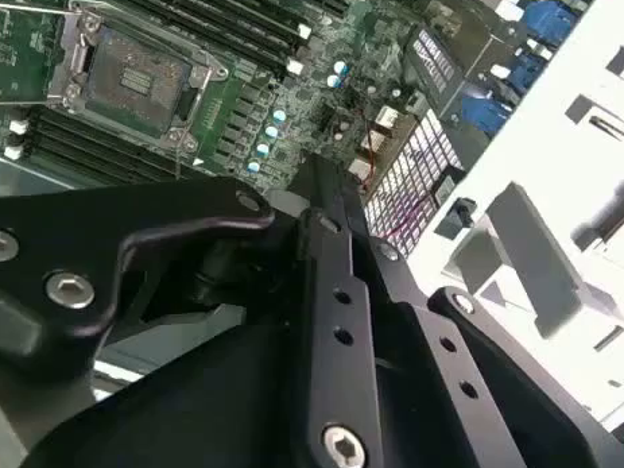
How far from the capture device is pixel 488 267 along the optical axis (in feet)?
1.312

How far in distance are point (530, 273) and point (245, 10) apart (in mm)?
233

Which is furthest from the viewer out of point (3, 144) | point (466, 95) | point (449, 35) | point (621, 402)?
point (621, 402)

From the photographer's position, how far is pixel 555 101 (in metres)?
0.189

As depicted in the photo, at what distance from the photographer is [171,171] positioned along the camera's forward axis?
0.372 m

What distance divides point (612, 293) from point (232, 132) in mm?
335

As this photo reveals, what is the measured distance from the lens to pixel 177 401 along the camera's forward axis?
0.230 feet

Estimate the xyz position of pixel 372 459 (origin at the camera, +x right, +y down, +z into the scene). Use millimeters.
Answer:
(7, 27, 66)

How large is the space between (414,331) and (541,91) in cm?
12.7

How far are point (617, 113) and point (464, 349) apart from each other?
33.3 cm

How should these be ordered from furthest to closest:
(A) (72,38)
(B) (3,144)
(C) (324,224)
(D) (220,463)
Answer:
(B) (3,144), (A) (72,38), (C) (324,224), (D) (220,463)

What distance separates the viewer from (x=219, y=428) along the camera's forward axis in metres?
0.069

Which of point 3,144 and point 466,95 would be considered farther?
point 3,144

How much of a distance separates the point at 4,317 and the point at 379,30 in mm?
298

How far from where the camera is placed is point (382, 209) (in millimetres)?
310

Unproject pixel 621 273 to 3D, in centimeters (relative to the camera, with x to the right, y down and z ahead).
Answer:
(24.4, 3.0, 43.0)

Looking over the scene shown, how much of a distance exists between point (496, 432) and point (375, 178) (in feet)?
0.891

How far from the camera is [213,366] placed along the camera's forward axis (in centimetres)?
7.9

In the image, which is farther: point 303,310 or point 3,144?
point 3,144

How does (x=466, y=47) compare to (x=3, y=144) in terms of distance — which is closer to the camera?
(x=466, y=47)

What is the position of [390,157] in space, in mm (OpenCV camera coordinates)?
(48, -48, 332)

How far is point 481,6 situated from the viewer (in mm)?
244

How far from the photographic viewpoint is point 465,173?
0.209m
